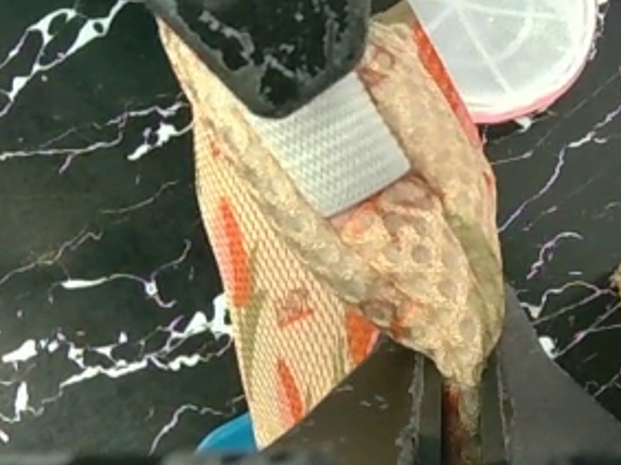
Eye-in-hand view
What's the depth of the spot at 132,389 in this frame? No need to be exact. Tell me briefly.
About 41 cm from the camera.

What distance separates the spot at 82,198 from the camera? No need to be exact. Tell me briefly.
Close to 43 cm.

Does the spot at 53,402 sit beyond the 75 cm mark from the camera? True or false?
false

